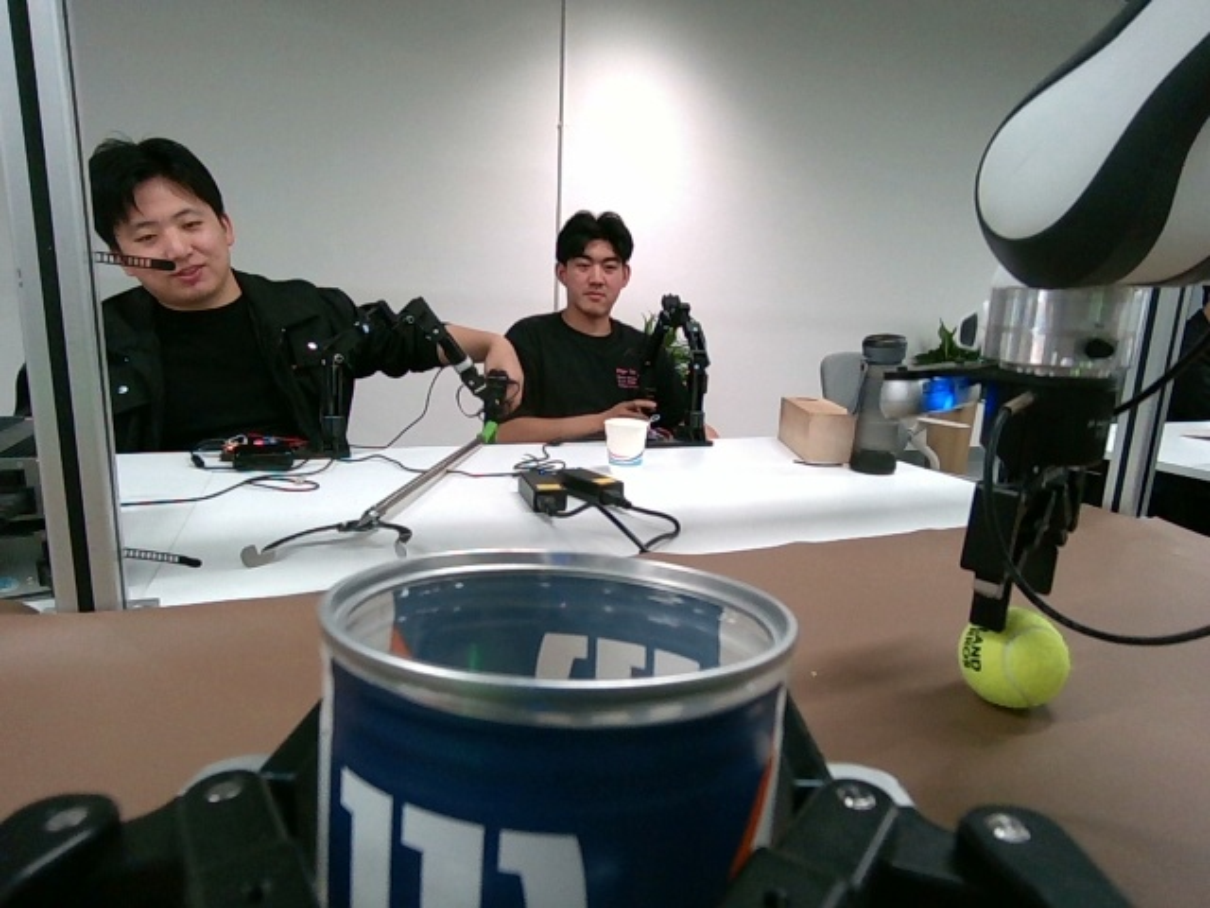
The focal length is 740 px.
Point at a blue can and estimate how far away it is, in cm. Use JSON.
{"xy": [553, 727], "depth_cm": 9.3}
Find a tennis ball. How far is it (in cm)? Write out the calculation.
Location: (1014, 666)
Opposite edges: (966, 682), (1062, 638)
Span in pixels = sqrt((1062 - 966)^2 + (682 - 638)^2) = 106 px
True span ≈ 6.7 cm
Distance from the camera = focal length * true span / span in pixels = 740 * 6.7 / 106 = 46.8 cm
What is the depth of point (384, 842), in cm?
9.7
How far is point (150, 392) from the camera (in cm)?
137.0
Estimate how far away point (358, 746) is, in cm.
10.0
